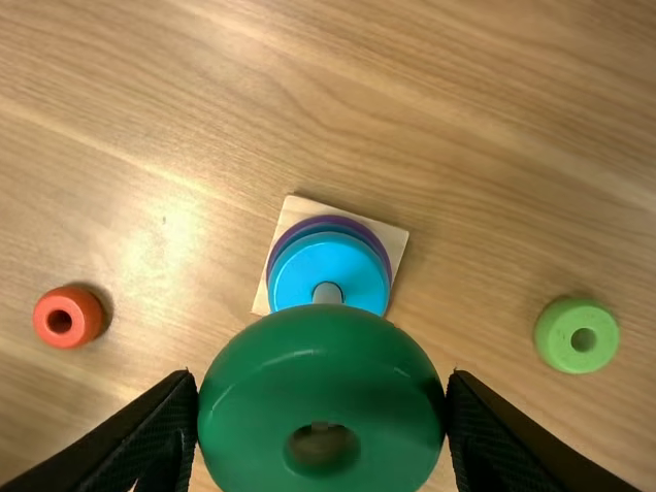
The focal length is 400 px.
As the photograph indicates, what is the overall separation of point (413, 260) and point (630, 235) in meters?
0.154

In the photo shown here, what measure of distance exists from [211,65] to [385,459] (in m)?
0.259

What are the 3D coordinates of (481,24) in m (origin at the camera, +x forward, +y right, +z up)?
(0.261, 0.100, 0.145)

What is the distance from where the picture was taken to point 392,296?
28.6 centimetres

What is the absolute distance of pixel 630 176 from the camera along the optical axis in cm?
27.6

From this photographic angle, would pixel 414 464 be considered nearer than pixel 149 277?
Yes

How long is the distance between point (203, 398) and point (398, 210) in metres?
0.214

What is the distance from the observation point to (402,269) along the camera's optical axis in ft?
0.931

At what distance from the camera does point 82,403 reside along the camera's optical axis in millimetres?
295

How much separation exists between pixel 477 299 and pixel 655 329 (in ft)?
0.437

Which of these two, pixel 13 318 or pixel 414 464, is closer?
pixel 414 464

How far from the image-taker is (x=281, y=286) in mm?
204

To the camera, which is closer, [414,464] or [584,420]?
[414,464]

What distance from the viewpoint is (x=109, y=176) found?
273 millimetres

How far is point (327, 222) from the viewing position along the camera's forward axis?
0.235 meters

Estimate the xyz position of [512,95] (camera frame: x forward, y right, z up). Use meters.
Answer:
(0.268, 0.123, 0.101)

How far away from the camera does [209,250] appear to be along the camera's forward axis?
0.921ft
